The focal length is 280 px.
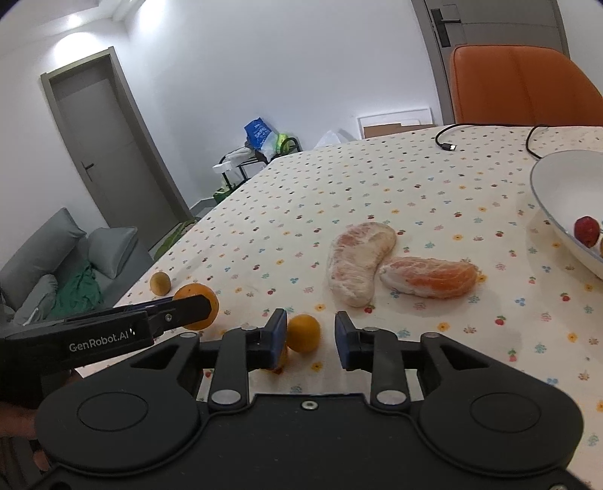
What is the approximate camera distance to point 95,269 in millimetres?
1463

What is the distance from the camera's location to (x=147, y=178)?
2.39 meters

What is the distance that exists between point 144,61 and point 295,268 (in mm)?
2893

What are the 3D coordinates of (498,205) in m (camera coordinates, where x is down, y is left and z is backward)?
(-0.042, -0.181, -0.225)

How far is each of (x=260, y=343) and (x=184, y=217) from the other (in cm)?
294.3

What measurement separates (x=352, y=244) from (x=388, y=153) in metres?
0.26

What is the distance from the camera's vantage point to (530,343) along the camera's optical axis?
121mm

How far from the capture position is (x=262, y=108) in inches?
73.77

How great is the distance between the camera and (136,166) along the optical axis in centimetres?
226.6

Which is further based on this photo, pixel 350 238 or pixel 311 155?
pixel 311 155

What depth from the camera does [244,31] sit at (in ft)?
4.90

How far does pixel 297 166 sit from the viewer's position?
0.51 m

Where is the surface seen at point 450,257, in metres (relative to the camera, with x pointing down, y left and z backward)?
(0.006, -0.110, -0.202)

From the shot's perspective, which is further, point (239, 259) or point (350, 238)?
point (239, 259)

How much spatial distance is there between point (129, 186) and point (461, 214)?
9.120 feet

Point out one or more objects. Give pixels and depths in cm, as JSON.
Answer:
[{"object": "small fruit", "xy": [303, 333], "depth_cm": 16.1}, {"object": "white bowl", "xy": [547, 195], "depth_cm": 17.1}]

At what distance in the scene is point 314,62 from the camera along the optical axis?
1510 millimetres

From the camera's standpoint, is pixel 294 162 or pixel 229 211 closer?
pixel 229 211
